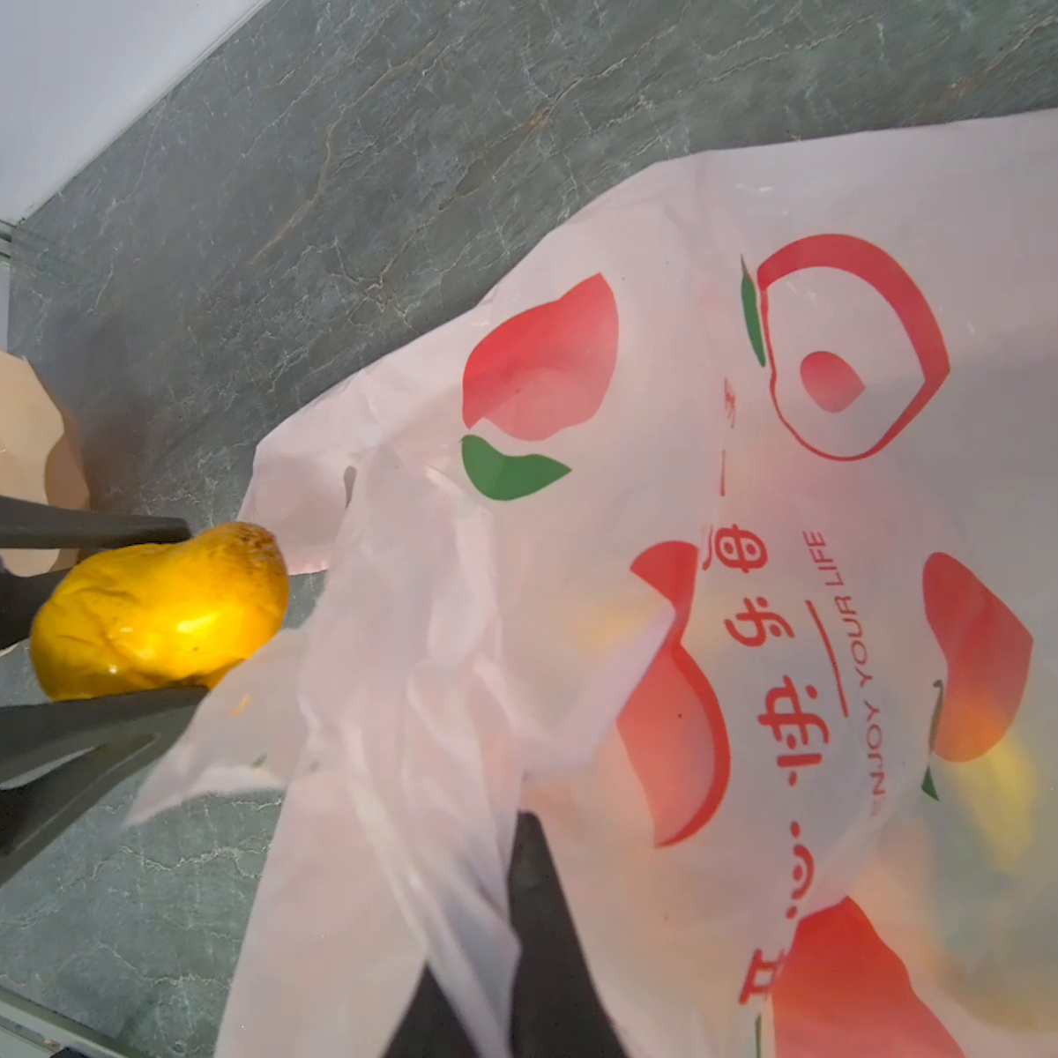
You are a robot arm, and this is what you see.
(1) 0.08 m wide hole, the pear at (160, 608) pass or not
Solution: yes
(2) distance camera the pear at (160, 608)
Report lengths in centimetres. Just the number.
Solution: 16.3
